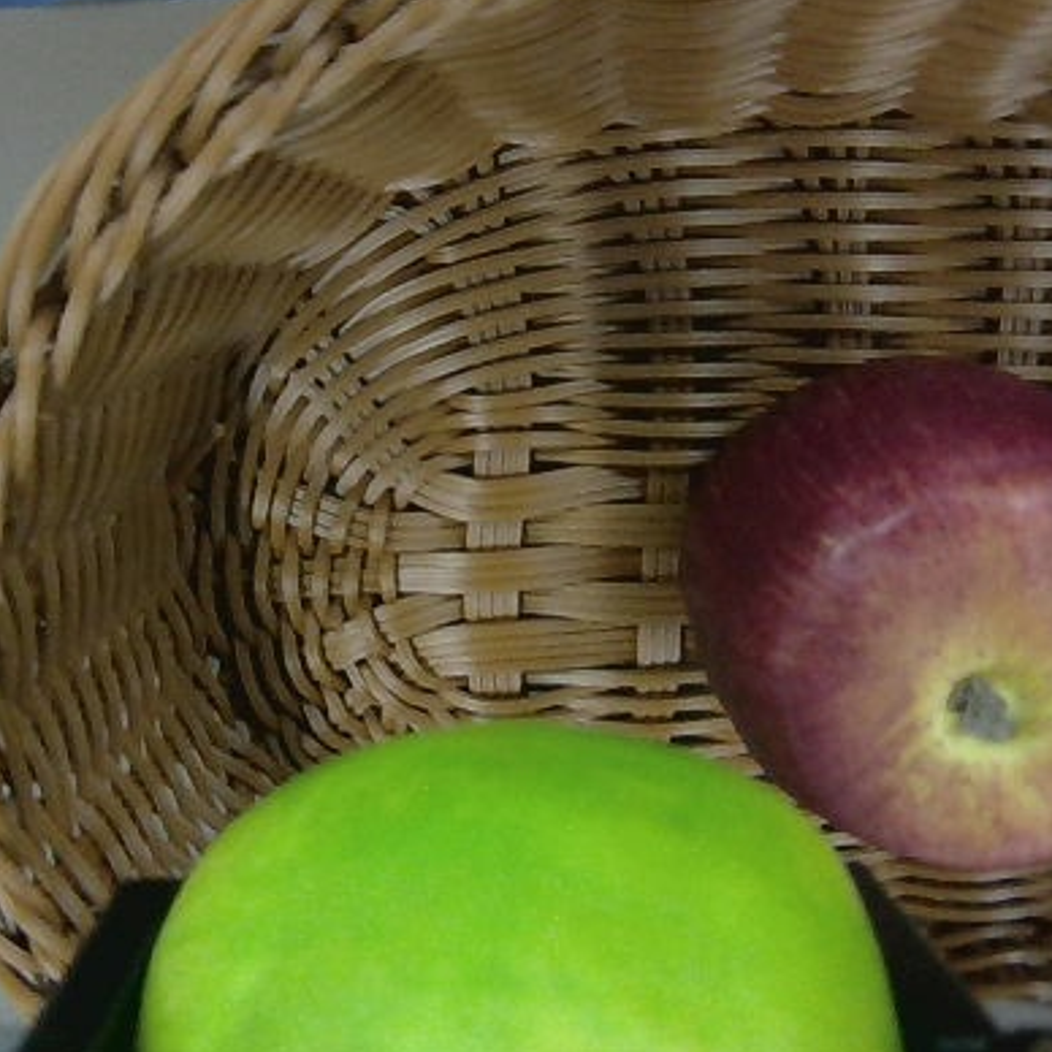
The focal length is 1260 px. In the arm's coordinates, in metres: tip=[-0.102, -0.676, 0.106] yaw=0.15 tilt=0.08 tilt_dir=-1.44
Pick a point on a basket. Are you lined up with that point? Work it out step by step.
Basket: at (364, 345)
Spot straight below the gripper: (451, 666)
Gap right in the image ≈ -0.016 m
Gap up in the image ≈ 0.064 m
Image right, in the arm's axes = (cos(yaw), sin(yaw)) = (cos(0.15), sin(0.15)) = (0.989, 0.149)
Image up, in the arm's axes = (-sin(yaw), cos(yaw)) = (-0.149, 0.989)
Move = gap right × image right + gap up × image up = -0.016 × (0.989, 0.149) + 0.064 × (-0.149, 0.989) = (-0.025, 0.061) m
New position = tip + move = (-0.102, -0.676) + (-0.025, 0.061) = (-0.127, -0.615) m
Distance to move = √((-0.025)² + 0.061²) = 0.066 m
Lined up (within 0.02 m)? 0.066 ≥ 0.02, so no
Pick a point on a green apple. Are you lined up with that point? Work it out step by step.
Green apple: at (478, 915)
Spot straight below the gripper: (451, 666)
Gap right in the image ≈ -0.003 m
Gap up in the image ≈ 0.028 m (as if seen from straight overhead; perspective puts the point's pixel below the landing spot)
Image right, in the arm's axes = (cos(yaw), sin(yaw)) = (cos(0.15), sin(0.15)) = (0.989, 0.149)
Image up, in the arm's axes = (-sin(yaw), cos(yaw)) = (-0.149, 0.989)
Move = gap right × image right + gap up × image up = -0.003 × (0.989, 0.149) + 0.028 × (-0.149, 0.989) = (-0.007, 0.027) m
New position = tip + move = (-0.102, -0.676) + (-0.007, 0.027) = (-0.109, -0.649) m
Distance to move = √((-0.007)² + 0.027²) = 0.028 m
Lined up (within 0.02 m)? 0.028 ≥ 0.02, so no
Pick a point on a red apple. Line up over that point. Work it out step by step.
Red apple: at (947, 584)
Spot straight below the gripper: (451, 666)
Gap right in the image ≈ 0.066 m
Gap up in the image ≈ 0.036 m
Image right, in the arm's axes = (cos(yaw), sin(yaw)) = (cos(0.15), sin(0.15)) = (0.989, 0.149)
Image up, in the arm's axes = (-sin(yaw), cos(yaw)) = (-0.149, 0.989)
Move = gap right × image right + gap up × image up = 0.066 × (0.989, 0.149) + 0.036 × (-0.149, 0.989) = (0.060, 0.045) m
New position = tip + move = (-0.102, -0.676) + (0.060, 0.045) = (-0.042, -0.631) m
Distance to move = √(0.060² + 0.045²) = 0.075 m
Lined up before moving (within 0.02 m)? 0.075 ≥ 0.02, so no
